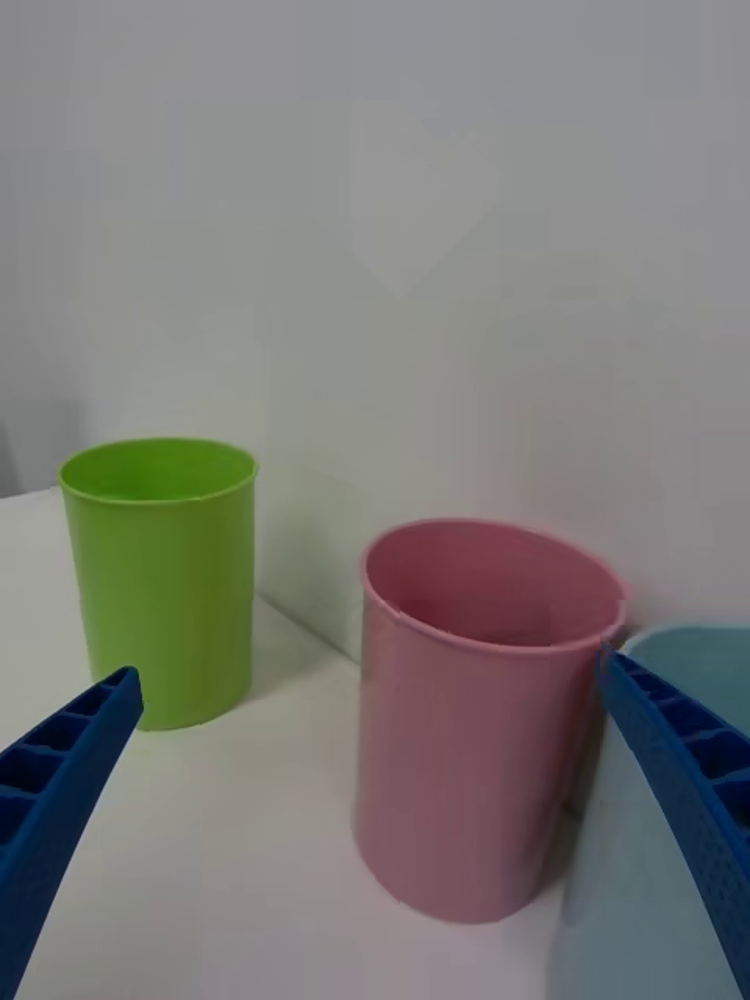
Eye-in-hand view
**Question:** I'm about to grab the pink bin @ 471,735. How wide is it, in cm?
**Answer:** 14.3 cm

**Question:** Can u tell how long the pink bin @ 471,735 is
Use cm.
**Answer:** 27.0 cm

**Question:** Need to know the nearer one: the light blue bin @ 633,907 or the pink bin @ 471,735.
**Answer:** the light blue bin

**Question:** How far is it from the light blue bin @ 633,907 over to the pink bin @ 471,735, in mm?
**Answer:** 107 mm

